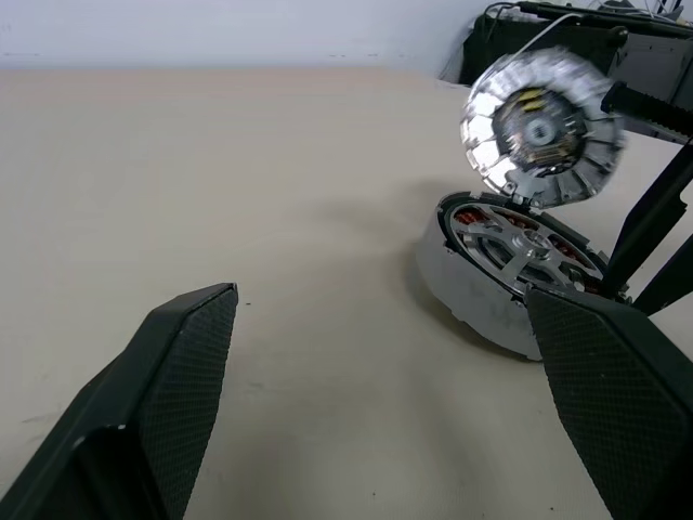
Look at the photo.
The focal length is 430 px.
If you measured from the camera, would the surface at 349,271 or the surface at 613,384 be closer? surface at 613,384
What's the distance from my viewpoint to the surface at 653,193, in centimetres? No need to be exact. 16
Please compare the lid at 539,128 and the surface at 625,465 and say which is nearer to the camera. surface at 625,465
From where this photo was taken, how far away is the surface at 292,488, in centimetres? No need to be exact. 11
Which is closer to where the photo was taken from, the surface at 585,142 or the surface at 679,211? surface at 679,211
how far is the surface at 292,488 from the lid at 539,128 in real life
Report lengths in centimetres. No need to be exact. 19
